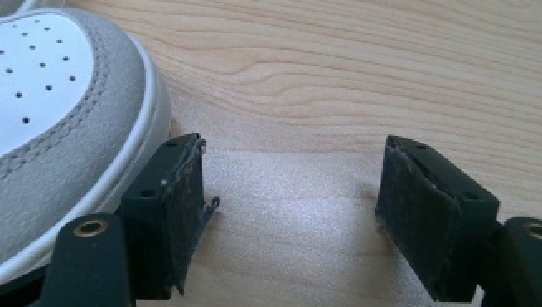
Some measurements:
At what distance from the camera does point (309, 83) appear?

13.1 centimeters

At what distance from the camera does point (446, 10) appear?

15.2 centimeters

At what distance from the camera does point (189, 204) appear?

8.2 centimeters

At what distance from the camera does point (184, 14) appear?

14.7 centimeters

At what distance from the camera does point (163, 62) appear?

13.4 centimeters

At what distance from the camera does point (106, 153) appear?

8.9 centimeters

